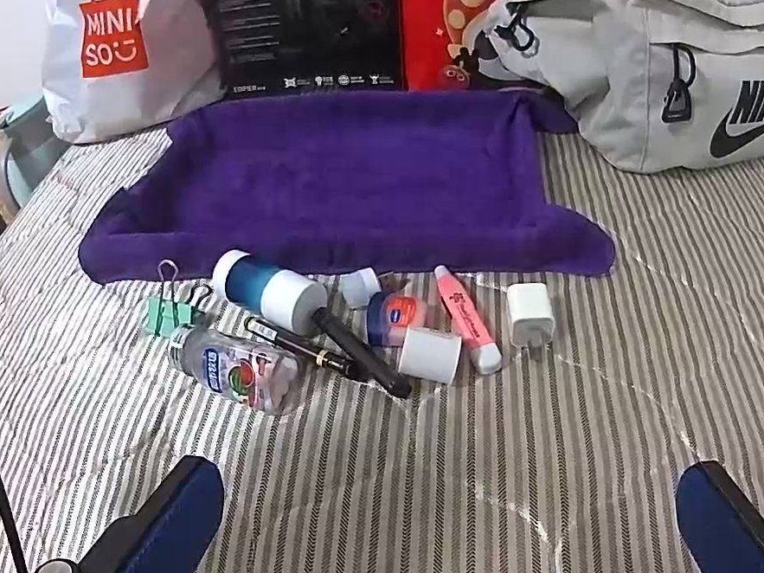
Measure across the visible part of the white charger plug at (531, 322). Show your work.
True size ≈ 3.9 cm
Edges: (526, 283), (535, 347)
Size in pixels = sqrt((535 - 526)^2 + (347 - 283)^2) = 65 px
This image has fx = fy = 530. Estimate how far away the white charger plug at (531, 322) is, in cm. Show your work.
Depth = focal length * true size / size in pixels = 530 * 3.9 / 65 = 31.8 cm
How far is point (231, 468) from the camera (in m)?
0.269
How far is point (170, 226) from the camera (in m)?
0.400
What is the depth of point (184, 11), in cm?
44.7
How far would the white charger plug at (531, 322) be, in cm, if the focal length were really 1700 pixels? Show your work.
Depth = focal length * true size / size in pixels = 1700 * 3.9 / 65 = 102.0 cm
